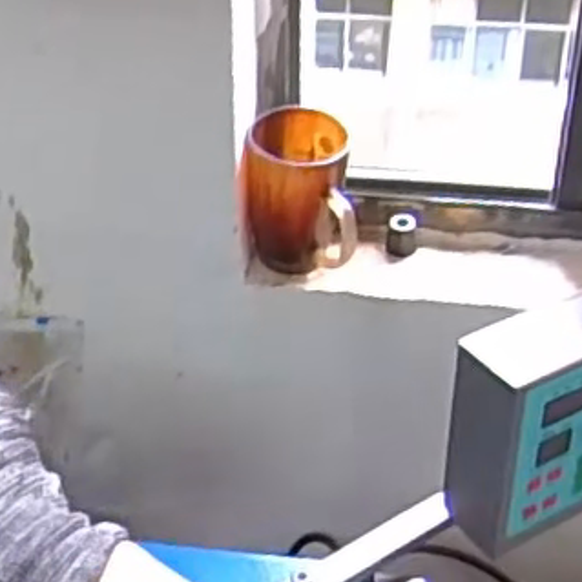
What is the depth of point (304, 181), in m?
0.836
